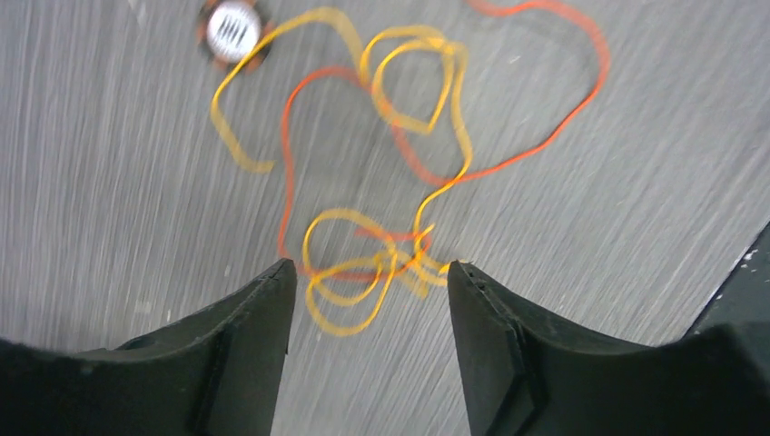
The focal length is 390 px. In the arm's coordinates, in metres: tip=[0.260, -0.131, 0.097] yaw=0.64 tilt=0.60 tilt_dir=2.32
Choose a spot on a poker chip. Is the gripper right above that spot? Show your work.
Poker chip: pixel (233, 22)
Where the gripper would land: (389, 209)
Offset right in the picture ≈ -0.082 m
Offset up in the picture ≈ 0.101 m
Picture right, in the arm's axes = (cos(yaw), sin(yaw)) = (cos(0.64), sin(0.64)) = (0.802, 0.597)
Picture up, in the arm's axes = (-sin(yaw), cos(yaw)) = (-0.597, 0.802)
Move = offset right × picture right + offset up × picture up = -0.082 × (0.802, 0.597) + 0.101 × (-0.597, 0.802) = (-0.126, 0.032) m
Goal = tip + move = (0.260, -0.131) + (-0.126, 0.032) = (0.134, -0.099) m
Distance to move = √((-0.126)² + 0.032²) = 0.130 m
Lined up (within 0.02 m)? 0.130 ≥ 0.02, so no
